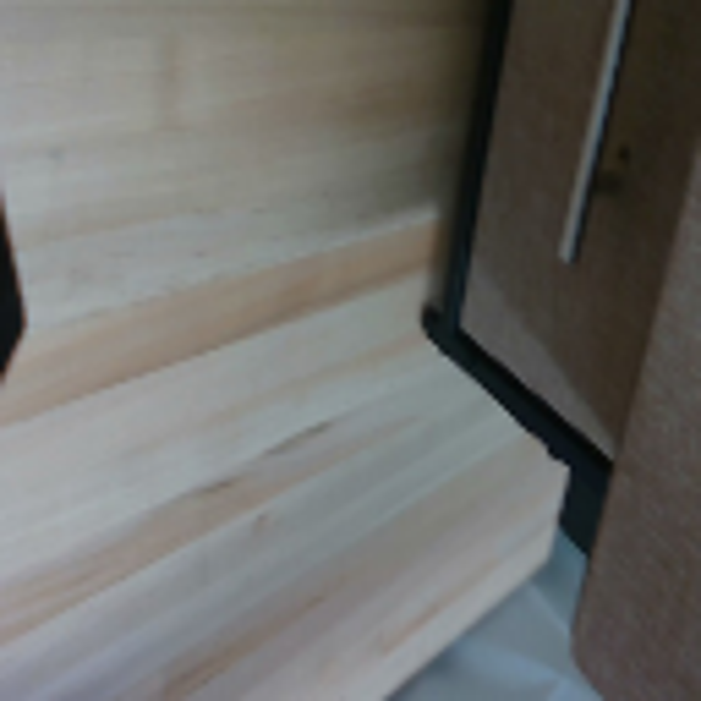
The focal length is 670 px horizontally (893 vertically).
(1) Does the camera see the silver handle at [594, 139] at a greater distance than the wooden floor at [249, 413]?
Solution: no
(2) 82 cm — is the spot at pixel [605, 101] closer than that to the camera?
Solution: yes
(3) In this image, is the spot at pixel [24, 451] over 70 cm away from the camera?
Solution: no
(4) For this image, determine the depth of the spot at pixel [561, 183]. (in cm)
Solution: around 43.9 cm
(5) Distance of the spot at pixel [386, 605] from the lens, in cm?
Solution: around 63.9 cm
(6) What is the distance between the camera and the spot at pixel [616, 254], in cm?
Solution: around 41.3 cm
